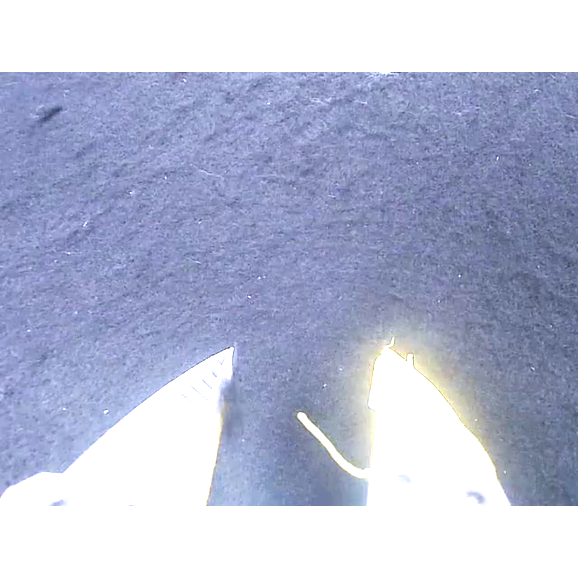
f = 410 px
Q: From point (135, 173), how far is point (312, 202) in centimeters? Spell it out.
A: nine centimetres
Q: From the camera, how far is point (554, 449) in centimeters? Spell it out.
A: eighteen centimetres
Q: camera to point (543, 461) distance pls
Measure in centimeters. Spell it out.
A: seventeen centimetres
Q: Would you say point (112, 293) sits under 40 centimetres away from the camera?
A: yep
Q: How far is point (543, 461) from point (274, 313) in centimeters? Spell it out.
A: thirteen centimetres
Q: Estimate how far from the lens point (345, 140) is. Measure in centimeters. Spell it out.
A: twenty-two centimetres
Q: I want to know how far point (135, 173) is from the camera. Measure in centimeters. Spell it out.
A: twenty centimetres
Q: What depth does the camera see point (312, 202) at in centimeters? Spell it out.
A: twenty-one centimetres
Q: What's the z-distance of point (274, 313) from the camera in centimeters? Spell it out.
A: eighteen centimetres
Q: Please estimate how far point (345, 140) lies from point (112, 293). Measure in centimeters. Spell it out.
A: fourteen centimetres
